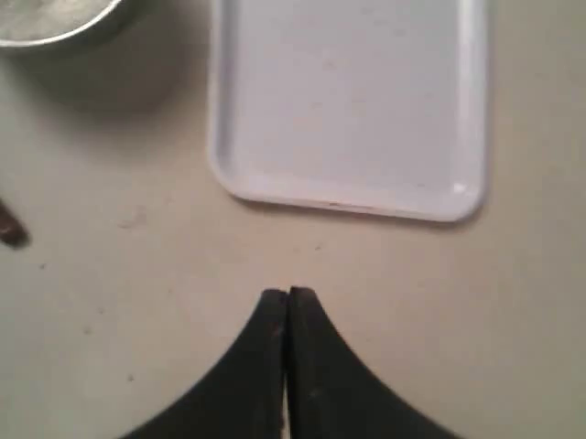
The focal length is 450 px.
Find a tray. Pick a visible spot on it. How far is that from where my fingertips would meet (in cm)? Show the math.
Where the fingertips would meet: pixel (289, 321), depth ≈ 12.0 cm
Tray: pixel (349, 102), depth ≈ 32.6 cm
Ahead = object depth - fingertip depth = 32.6 - 12.0 = 20.6 cm
Right of the fingertips ≈ 4.2 cm
Down from the fingertips ≈ -10.3 cm
Straight-line distance = √(ahead² + right² + down²) = √(20.6² + 4.2² + (-10.3)²) = 23.4 cm
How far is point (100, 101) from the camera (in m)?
0.30
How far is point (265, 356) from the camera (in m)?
0.08
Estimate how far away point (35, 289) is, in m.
0.29
